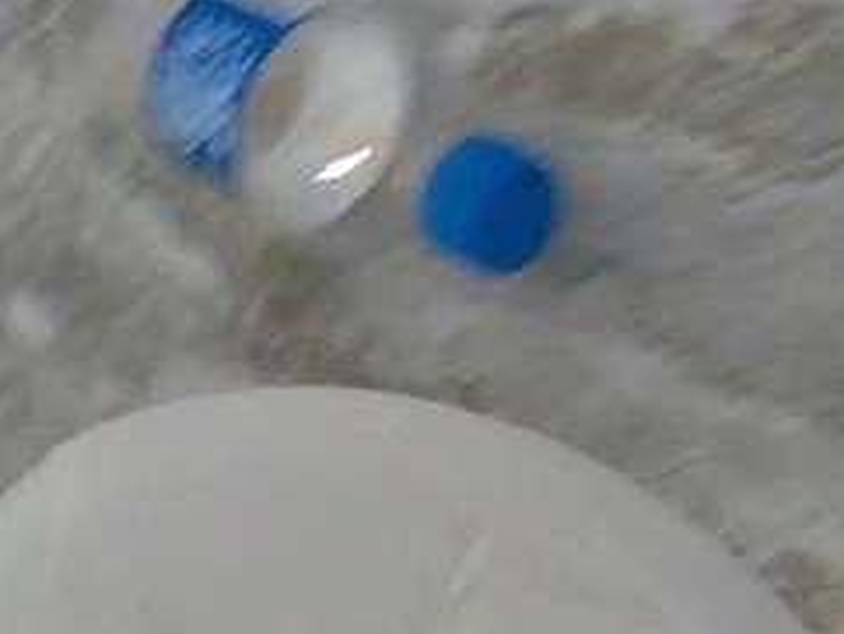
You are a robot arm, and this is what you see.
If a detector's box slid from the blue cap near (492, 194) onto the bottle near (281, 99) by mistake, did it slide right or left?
Left

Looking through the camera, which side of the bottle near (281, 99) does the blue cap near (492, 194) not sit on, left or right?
Left

